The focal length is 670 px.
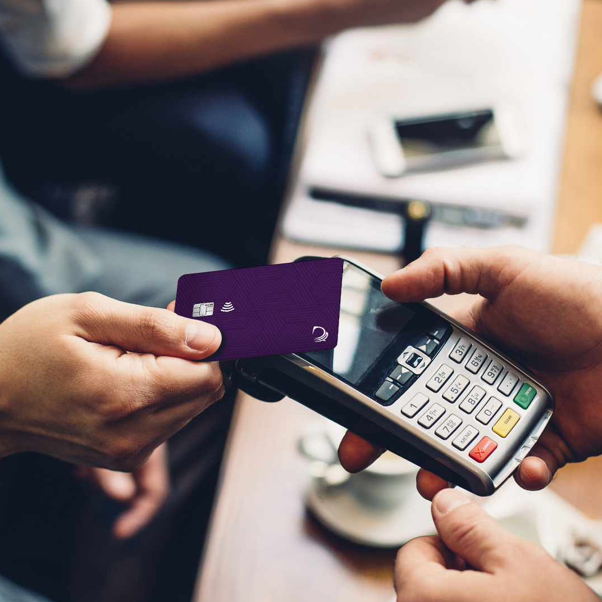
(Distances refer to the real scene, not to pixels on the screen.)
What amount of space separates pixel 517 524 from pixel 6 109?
35.5 inches

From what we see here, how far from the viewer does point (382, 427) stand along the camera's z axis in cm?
49

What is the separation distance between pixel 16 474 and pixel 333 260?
62cm

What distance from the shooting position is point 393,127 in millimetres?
803

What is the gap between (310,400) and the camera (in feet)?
1.63

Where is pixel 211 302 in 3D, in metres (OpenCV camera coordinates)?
(-0.06, 0.00, 0.49)

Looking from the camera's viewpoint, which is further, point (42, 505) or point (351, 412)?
point (42, 505)

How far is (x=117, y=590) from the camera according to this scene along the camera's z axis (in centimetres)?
97

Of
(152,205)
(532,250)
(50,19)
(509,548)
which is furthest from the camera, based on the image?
(152,205)

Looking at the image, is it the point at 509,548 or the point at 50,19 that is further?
the point at 50,19

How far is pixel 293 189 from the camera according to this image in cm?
80

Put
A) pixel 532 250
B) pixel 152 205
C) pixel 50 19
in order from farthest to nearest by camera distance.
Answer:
pixel 152 205 > pixel 50 19 > pixel 532 250

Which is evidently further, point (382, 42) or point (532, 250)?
point (382, 42)

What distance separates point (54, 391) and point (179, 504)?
0.60m

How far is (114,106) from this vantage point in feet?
3.34

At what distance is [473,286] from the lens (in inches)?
21.3

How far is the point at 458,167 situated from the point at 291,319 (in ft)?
1.32

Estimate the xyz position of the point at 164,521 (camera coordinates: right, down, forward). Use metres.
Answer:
(-0.21, 0.33, 1.02)

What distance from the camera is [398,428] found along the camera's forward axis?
1.60 feet

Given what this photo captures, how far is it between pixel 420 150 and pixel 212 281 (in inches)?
15.6

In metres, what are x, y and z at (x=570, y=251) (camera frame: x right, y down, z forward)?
(0.30, -0.06, 0.74)

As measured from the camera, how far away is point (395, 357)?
1.69 ft

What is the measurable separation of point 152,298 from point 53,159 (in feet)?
1.11
